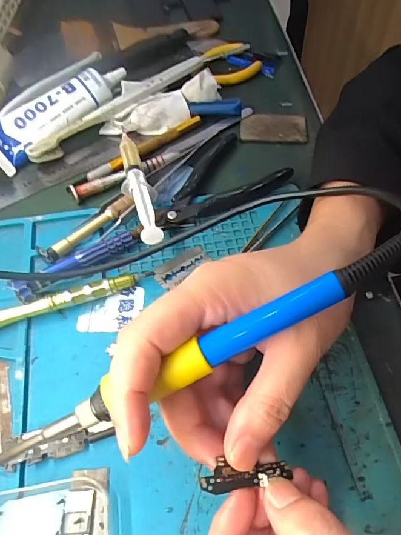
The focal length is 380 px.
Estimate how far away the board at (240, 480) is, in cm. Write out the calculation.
Endpoints: (198, 480), (287, 463)
Real size ≈ 4.0 cm
Size in the image = √((287 - 198)² + (480 - 463)²) = 91 px
Distance = focal length × real size / size in the image = 380 × 4.0 / 91 = 16.7 cm
